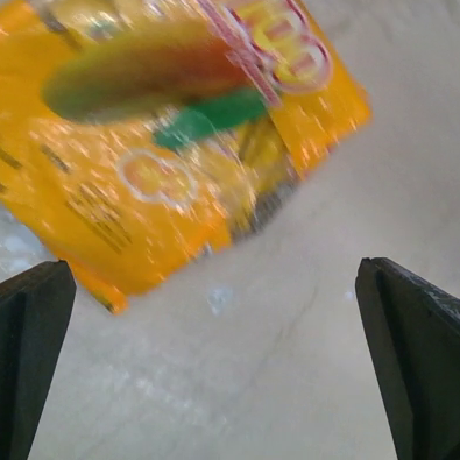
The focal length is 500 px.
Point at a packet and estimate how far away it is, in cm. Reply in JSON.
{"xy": [143, 98], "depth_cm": 21.5}
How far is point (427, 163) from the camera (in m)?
0.32
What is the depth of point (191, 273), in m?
0.28
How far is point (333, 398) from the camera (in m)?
0.32
